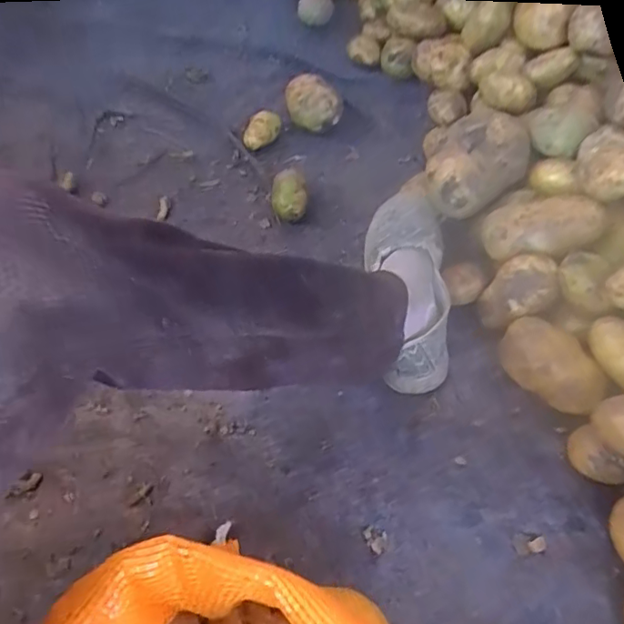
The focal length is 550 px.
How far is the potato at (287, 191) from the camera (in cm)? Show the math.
Edges: (289, 167), (289, 222)
True size ≈ 7.2 cm
Size in pixels = 222 - 167 = 55 px
Distance from the camera = focal length × true size / size in pixels = 550 × 7.2 / 55 = 72.0 cm
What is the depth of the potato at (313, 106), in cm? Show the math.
Edges: (313, 73), (313, 132)
True size ≈ 8.9 cm
Size in pixels = 132 - 73 = 59 px
Distance from the camera = focal length × true size / size in pixels = 550 × 8.9 / 59 = 83.0 cm
